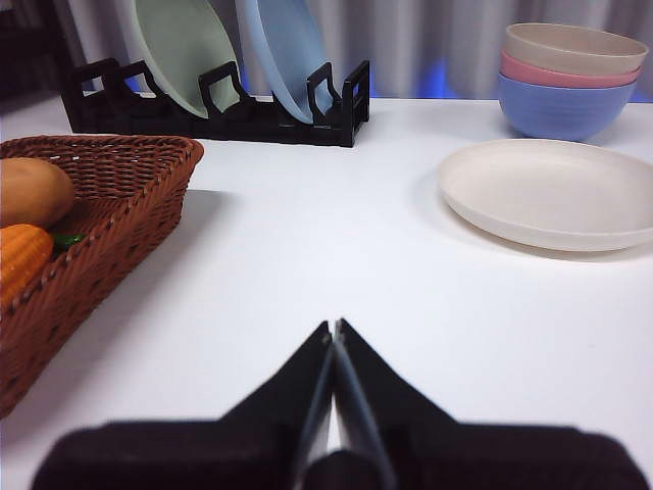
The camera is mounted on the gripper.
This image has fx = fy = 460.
Depth of point (228, 157) from the viewer?
544 mm.

Along the viewing direction, how far away is point (227, 130)?
590 mm.

Measured from the camera, is point (141, 206) farther than point (385, 45)?
No.

What is the direct line distance between point (227, 130) and point (141, 206)?
312 mm.

Would you say point (64, 47) or point (95, 166) is farther from the camera?
Point (64, 47).

